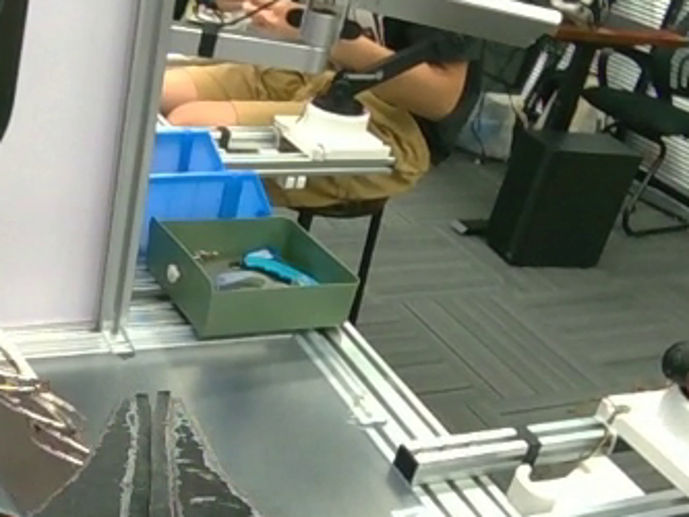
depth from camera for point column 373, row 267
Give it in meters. 3.14
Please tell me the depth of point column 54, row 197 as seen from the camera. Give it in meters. 0.86
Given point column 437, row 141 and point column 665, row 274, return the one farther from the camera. point column 665, row 274
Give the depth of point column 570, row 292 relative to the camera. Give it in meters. 3.32
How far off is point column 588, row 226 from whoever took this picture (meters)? 3.50
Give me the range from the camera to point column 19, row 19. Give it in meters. 0.49
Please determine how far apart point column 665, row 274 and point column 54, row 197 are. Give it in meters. 3.18
